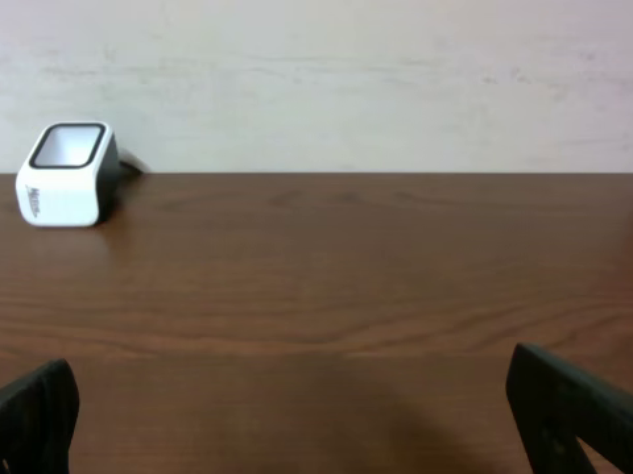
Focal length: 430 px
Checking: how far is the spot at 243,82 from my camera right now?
Roughly 534 millimetres.

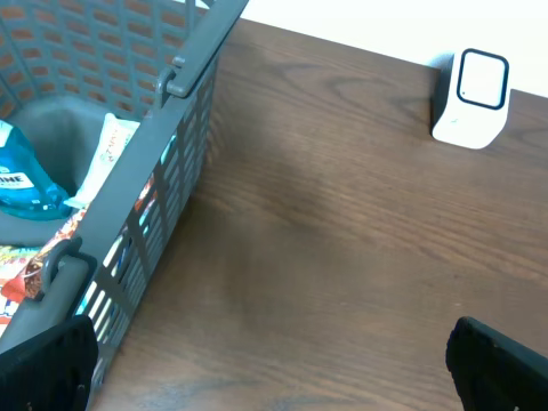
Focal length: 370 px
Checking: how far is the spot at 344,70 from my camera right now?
Roughly 595 millimetres.

